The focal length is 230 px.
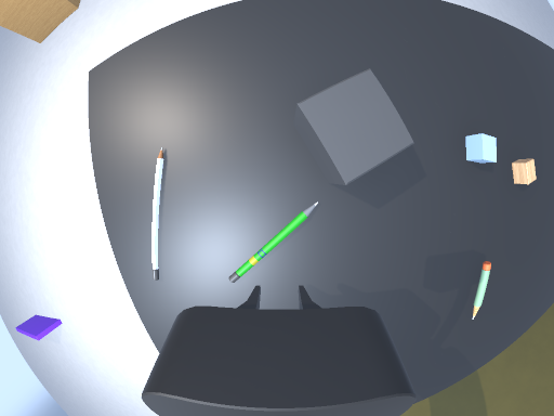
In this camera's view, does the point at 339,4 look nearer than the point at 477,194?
Yes

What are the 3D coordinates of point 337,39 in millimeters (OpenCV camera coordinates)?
(63, -175, 184)

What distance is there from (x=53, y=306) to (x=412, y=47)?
2217 millimetres

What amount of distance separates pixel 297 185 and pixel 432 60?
226 millimetres

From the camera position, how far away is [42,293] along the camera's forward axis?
38.64 inches

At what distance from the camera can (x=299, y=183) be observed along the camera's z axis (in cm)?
20.6

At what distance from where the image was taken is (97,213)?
34.26 inches

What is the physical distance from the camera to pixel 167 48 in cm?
18.9

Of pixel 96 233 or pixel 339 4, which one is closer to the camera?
pixel 339 4

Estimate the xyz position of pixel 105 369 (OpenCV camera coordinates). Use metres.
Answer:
(-1.298, 1.224, 1.041)

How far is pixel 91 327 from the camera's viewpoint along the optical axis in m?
0.98

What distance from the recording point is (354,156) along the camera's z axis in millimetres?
140

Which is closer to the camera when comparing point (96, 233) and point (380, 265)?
point (380, 265)

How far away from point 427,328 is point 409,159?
8.75 inches

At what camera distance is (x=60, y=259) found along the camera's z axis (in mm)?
923

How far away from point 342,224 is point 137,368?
1.61 meters

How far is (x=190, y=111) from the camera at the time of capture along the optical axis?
199mm

